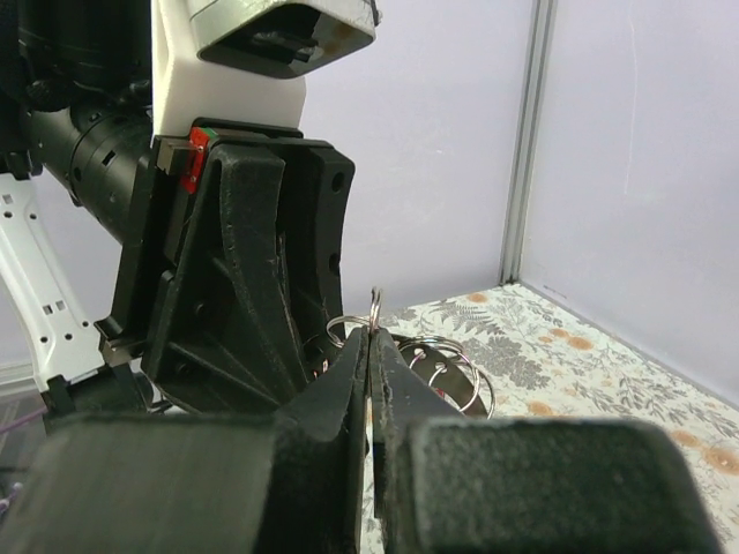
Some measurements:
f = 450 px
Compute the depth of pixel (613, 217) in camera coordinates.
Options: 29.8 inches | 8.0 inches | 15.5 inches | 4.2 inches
29.8 inches
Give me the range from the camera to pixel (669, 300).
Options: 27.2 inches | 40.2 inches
27.2 inches
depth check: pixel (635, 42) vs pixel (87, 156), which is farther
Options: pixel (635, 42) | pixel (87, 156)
pixel (635, 42)
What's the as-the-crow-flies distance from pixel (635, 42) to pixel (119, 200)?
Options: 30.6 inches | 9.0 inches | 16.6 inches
30.6 inches
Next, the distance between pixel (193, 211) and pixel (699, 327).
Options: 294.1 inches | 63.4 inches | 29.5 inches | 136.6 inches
29.5 inches
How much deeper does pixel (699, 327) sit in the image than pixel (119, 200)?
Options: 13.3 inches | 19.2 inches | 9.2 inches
19.2 inches
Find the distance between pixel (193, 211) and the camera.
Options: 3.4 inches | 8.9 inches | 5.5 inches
5.5 inches
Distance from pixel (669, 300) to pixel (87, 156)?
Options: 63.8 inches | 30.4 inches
30.4 inches
